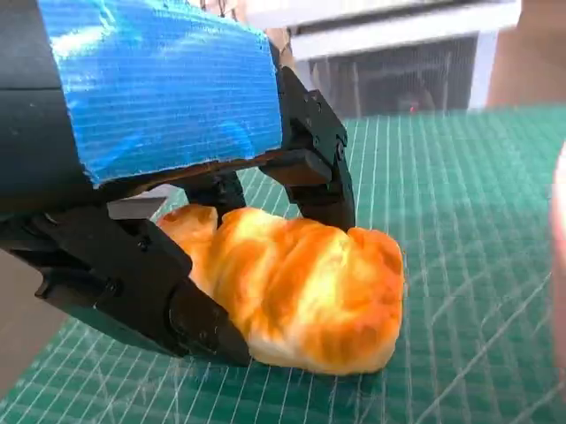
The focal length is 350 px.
Prompt: How far is the bread @ (302, 295) from where the picture was taken? Round it. Tell me briefly.
Response: 0.12 m from the camera.

Prompt: Depth of point (394, 361) from the viewer? Round it. Tell me briefly.
Response: 0.14 m.

Prompt: What distance separates point (441, 180) from the camera? Round it. Tell me briefly.
Response: Estimated at 0.23 m.

